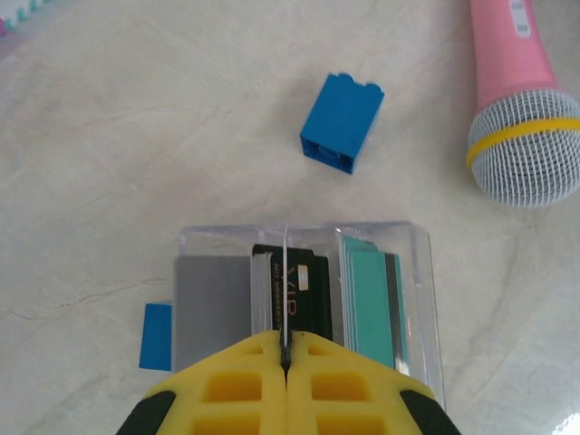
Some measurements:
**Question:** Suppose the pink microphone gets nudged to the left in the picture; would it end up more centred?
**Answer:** yes

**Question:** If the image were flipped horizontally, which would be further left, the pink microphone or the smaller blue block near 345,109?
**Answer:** the pink microphone

